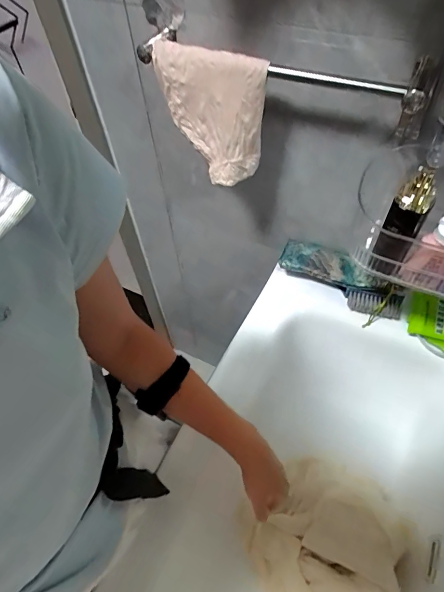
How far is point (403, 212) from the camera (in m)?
0.43
